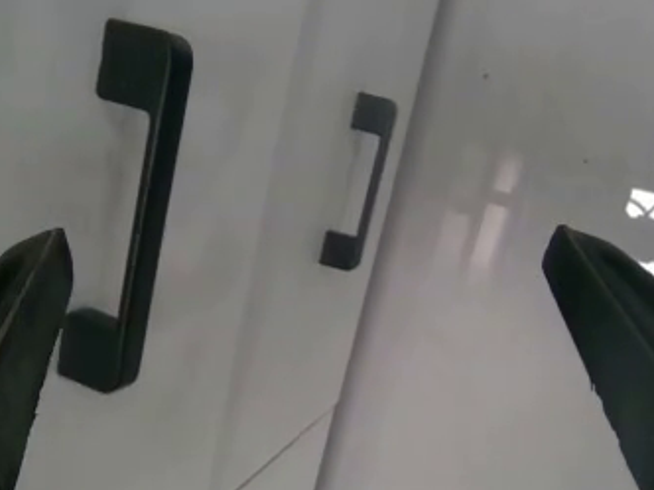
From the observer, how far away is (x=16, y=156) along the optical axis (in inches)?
5.78

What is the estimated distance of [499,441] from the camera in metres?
0.562

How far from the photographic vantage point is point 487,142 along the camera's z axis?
55.8cm

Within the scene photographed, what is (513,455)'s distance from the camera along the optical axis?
1.826ft

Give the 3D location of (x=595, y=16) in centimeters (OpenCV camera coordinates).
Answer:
(20.3, -17.3, 52.0)

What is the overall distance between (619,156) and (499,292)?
0.139 metres

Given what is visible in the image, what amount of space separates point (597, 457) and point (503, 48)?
341 millimetres

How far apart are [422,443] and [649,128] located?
31.9cm

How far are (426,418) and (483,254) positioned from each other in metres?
0.157

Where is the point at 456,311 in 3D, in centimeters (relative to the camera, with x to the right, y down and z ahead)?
(11.2, 5.9, 57.4)

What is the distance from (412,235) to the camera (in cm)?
58.8

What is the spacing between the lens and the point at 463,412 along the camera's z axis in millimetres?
573

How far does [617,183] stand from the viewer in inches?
20.39

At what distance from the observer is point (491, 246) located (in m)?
0.559

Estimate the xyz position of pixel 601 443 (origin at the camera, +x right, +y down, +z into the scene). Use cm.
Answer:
(22.0, 16.1, 53.0)

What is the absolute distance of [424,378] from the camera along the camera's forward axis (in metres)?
0.589
